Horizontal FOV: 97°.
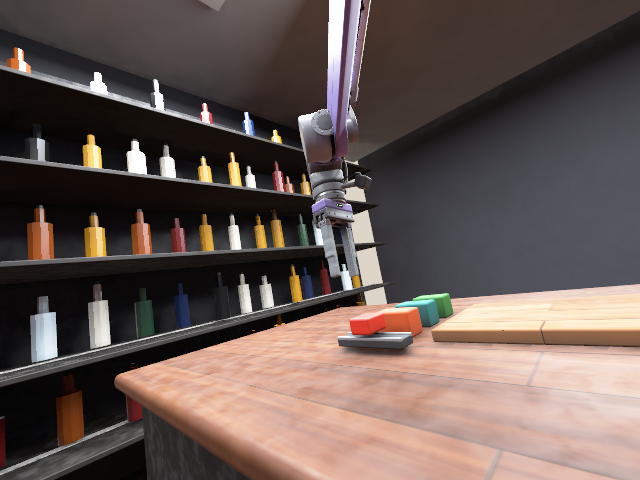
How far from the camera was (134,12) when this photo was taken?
1.92 meters

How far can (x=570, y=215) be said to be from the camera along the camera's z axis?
3.22m

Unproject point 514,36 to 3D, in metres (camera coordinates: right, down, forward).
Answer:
(1.909, -1.997, 2.765)

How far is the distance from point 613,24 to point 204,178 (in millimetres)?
4250

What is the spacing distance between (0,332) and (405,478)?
2.14 meters

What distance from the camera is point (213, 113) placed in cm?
288.5

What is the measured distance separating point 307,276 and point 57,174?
5.976 ft

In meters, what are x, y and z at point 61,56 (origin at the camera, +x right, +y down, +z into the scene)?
(-1.906, -1.353, 2.077)

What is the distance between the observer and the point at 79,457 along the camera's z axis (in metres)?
1.21

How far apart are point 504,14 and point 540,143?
1600mm

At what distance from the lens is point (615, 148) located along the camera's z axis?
2.96 metres

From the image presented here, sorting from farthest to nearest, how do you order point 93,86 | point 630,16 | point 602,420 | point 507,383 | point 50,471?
point 630,16, point 93,86, point 50,471, point 507,383, point 602,420

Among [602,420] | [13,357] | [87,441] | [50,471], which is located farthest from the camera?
[13,357]

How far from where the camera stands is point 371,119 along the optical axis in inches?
150.03

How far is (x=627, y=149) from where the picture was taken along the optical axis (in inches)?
114.12

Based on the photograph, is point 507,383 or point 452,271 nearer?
point 507,383

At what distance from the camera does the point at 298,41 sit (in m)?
2.38

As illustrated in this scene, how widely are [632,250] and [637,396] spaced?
391.4 cm

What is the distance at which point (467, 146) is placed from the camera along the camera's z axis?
155.66 inches

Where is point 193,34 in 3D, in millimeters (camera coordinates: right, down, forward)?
(-967, -1570, 2152)

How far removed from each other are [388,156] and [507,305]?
4512 mm

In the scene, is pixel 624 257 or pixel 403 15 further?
pixel 624 257

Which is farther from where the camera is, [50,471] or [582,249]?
[582,249]
